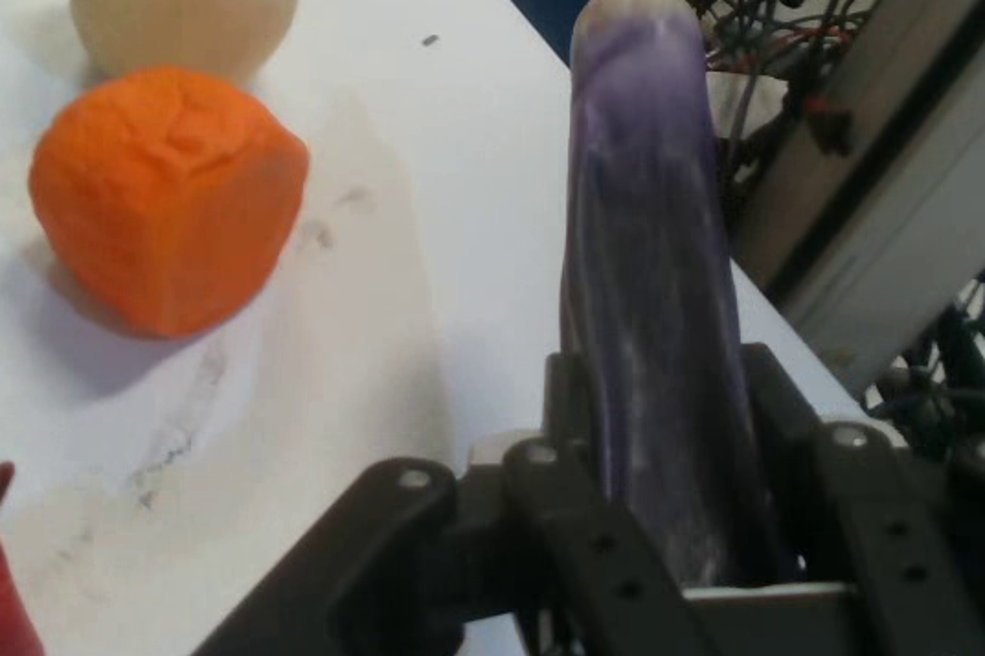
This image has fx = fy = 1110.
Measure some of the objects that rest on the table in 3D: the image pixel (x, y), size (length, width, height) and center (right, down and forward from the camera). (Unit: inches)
orange clay object: [171, 195]; [2.2, 1.9, 2.1]; [-3.3, -1.2, 11.1] in

